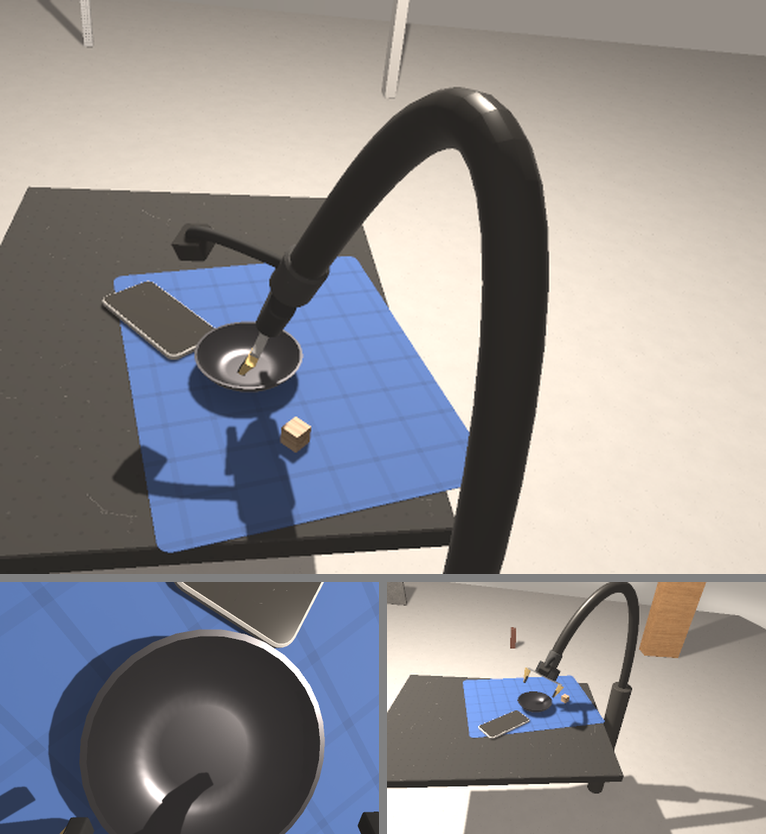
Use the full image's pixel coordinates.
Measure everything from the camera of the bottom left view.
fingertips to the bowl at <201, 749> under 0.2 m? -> Yes.
